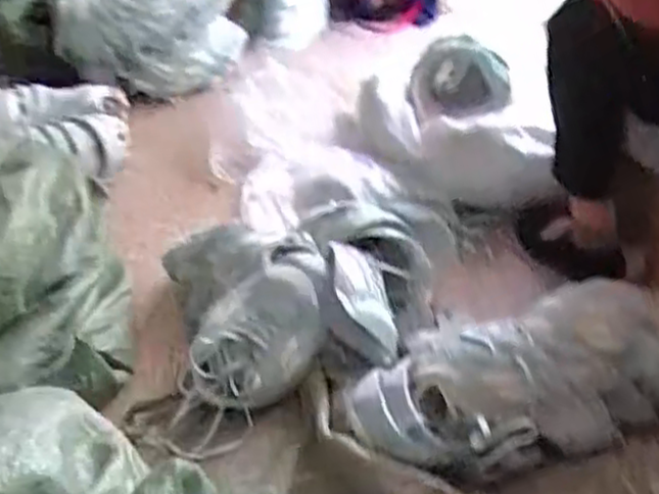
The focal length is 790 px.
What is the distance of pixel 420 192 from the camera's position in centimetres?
147.8

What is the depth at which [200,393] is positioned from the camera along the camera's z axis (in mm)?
1173

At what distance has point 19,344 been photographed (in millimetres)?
1215

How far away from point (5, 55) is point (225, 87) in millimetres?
819

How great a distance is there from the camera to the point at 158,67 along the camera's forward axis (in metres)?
2.20

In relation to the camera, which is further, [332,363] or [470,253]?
[470,253]

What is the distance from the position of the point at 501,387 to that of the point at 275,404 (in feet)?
1.14

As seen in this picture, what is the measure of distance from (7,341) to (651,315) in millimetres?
923

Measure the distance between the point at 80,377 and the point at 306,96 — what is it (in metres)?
0.88

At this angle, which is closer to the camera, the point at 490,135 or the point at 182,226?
the point at 490,135

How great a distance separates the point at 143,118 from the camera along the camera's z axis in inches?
80.02

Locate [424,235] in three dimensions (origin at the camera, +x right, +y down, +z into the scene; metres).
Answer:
(0.156, -0.019, 1.296)

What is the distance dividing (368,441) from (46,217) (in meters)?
0.69

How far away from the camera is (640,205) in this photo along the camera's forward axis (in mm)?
1214

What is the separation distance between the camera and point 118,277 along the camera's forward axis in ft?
4.89

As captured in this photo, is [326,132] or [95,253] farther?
[326,132]

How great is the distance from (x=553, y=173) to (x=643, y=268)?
0.22 metres

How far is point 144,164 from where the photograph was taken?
194.1 cm

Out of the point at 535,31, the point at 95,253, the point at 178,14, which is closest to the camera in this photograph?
the point at 95,253

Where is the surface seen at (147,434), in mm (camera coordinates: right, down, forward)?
(-264, 272, 1157)

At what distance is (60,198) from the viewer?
1.40 meters

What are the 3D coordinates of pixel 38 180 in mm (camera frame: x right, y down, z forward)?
(-491, -113, 1352)

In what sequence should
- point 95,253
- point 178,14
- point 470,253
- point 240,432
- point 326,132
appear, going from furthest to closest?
1. point 178,14
2. point 326,132
3. point 95,253
4. point 470,253
5. point 240,432
